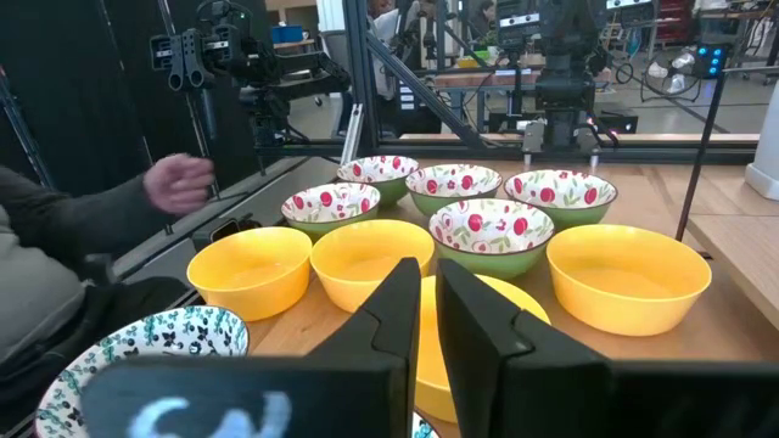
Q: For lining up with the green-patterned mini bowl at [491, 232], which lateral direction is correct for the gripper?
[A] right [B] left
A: A
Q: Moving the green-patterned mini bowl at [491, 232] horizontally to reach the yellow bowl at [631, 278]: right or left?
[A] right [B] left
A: A
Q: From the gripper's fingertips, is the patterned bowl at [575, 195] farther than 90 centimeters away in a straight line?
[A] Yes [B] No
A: B
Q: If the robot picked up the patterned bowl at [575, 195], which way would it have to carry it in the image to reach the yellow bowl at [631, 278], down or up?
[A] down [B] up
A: A
